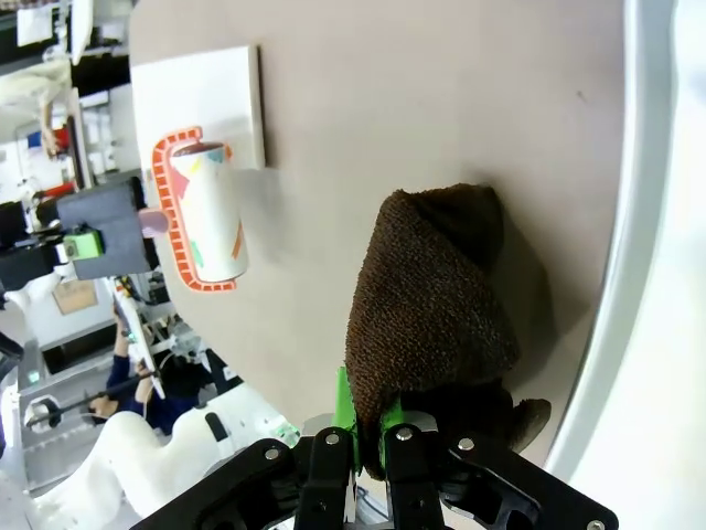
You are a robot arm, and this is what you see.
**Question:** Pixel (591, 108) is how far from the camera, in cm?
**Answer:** 13.8 cm.

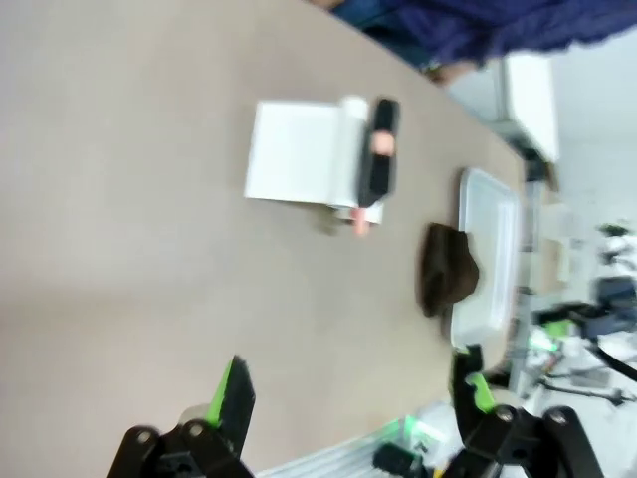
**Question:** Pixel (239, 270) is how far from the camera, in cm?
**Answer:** 36.7 cm.

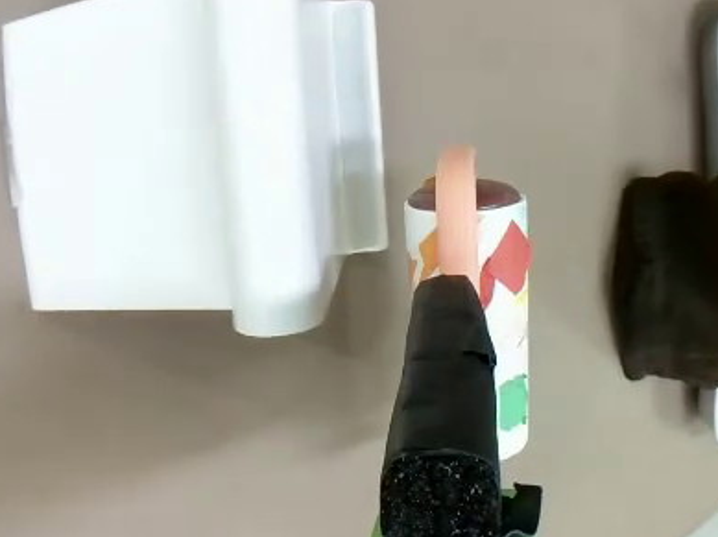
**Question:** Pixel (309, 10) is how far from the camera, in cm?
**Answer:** 18.9 cm.

